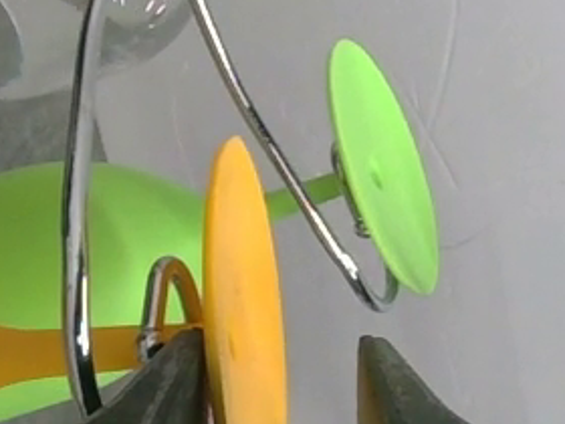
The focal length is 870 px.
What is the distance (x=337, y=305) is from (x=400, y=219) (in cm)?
42.0

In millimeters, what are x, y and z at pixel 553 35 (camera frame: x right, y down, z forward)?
(170, -110, 549)

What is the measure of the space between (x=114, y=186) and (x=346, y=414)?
1.489ft

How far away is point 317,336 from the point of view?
2.205 feet

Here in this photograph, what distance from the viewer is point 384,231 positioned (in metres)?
0.227

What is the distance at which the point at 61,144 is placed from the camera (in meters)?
0.622

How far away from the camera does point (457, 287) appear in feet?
2.008

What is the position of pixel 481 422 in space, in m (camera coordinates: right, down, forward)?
(0.144, 0.153, 0.625)

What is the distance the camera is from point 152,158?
683 mm

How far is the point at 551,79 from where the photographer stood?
0.555m

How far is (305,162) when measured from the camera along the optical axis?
63.9 cm

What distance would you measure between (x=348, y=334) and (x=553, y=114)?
0.223 meters

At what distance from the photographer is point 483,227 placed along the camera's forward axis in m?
0.595

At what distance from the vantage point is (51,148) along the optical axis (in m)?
0.610

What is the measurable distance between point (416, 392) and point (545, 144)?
0.481 metres

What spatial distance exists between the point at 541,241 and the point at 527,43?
130 mm

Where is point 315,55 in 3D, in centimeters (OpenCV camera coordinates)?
(2.4, -10.9, 61.9)
